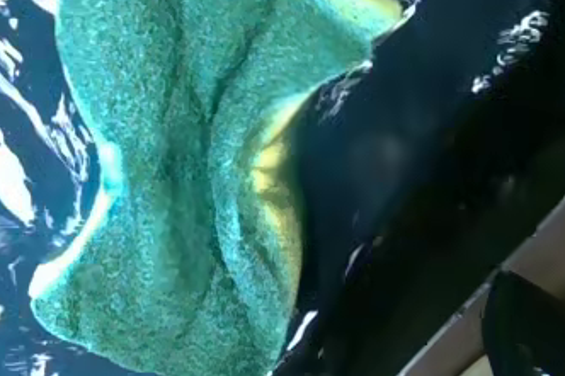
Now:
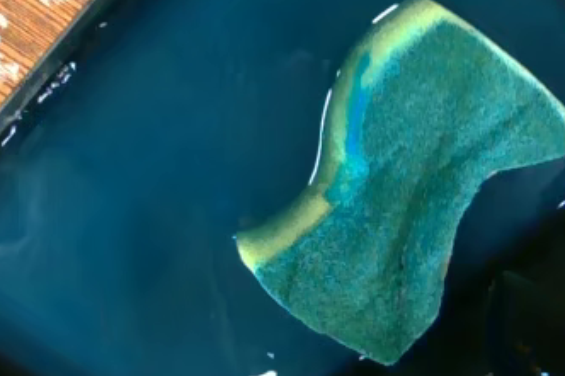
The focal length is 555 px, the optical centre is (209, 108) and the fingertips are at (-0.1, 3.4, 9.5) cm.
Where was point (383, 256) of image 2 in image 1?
[161, 256]
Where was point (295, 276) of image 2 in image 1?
[79, 301]
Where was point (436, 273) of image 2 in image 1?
[254, 265]
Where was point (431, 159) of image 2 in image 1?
[166, 107]
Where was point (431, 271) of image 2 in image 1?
[240, 264]
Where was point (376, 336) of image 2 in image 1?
[218, 364]
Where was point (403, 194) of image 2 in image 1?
[143, 167]
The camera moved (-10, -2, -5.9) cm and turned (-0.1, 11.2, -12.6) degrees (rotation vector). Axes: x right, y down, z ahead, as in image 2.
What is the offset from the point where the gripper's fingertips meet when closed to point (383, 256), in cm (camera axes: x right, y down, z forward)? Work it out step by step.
Match in image 1: (161, 256)
Lens distortion: small
With the camera's turn undone = (161, 256) rotated by (0.1, -11.2, 12.6) degrees = (16, 234)
Disparity in x = 16 - 383 = -367 px
Pixels from centre = 16 - 209 = -193 px
Depth = (focal length * move right - pixels from centre * move ahead) / disparity = (555 * (-10) - (-193) * (-5.9)) / (-367) = (-5550 - 1138.7) / (-367) = -6688.7 / (-367) = 18.2 cm
Right of the camera = (x - centre x) * depth / focal length = (383 - 209) * 18.2 / 555 = 5.7 cm
Down from the camera = (y - centre y) * depth / focal length = (256 - 108) * 18.2 / 555 = 4.9 cm
Offset = (right, down, depth) - fingertips = (5.7, 4.9, 18.2) - (-0.1, 3.4, 9.5) = (5.8, 1.5, 8.7) cm
Is that point where the fingertips would close? no
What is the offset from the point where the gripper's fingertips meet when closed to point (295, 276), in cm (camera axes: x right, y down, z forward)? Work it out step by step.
Match in image 1: (79, 301)
Lens distortion: small
With the camera's turn undone = (79, 301) rotated by (0.1, -11.2, 12.6) degrees = (-85, 267)
Disparity in x = -85 - 295 = -380 px
Pixels from centre = -85 - 209 = -294 px
Depth = (focal length * move right - pixels from centre * move ahead) / disparity = (555 * (-10) - (-294) * (-5.9)) / (-380) = (-5550 - 1734.6) / (-380) = -7284.6 / (-380) = 19.2 cm
Right of the camera = (x - centre x) * depth / focal length = (295 - 209) * 19.2 / 555 = 3.0 cm
Down from the camera = (y - centre y) * depth / focal length = (276 - 108) * 19.2 / 555 = 5.8 cm
Offset = (right, down, depth) - fingertips = (3.0, 5.8, 19.2) - (-0.1, 3.4, 9.5) = (3.1, 2.4, 9.7) cm
Is that point where the fingertips would close? no
